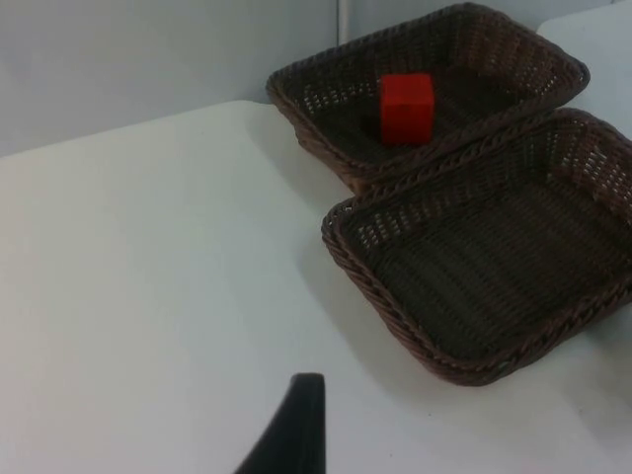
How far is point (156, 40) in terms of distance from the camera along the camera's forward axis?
62.8cm

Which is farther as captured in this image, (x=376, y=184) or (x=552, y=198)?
(x=552, y=198)

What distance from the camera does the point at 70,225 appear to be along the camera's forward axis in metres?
0.59

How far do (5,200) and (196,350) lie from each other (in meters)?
0.28

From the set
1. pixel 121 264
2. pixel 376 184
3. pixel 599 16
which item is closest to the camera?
pixel 376 184

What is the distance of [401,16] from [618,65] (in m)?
0.27

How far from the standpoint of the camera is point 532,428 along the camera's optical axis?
1.463ft

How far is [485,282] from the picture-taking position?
51.4 cm

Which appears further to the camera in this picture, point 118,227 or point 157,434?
point 118,227

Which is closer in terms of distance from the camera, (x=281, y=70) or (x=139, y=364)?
(x=139, y=364)

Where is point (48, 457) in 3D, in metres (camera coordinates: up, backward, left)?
(-0.152, -0.443, 0.196)

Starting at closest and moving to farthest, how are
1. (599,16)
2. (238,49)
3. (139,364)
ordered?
1. (139,364)
2. (238,49)
3. (599,16)

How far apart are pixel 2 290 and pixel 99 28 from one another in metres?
0.27

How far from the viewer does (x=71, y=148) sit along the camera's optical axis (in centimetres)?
66.6

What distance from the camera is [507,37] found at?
67.2 cm

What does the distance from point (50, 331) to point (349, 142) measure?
0.34 m

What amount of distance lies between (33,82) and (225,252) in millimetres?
265

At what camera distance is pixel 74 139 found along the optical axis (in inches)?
26.53

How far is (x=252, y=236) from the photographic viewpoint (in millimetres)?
576

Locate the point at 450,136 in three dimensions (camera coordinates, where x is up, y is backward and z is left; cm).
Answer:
(10.1, -55.0, -11.9)

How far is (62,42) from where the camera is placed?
59.4 centimetres

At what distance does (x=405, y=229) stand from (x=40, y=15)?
0.39 meters

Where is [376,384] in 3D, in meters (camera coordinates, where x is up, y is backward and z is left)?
(-0.107, -0.473, -0.044)
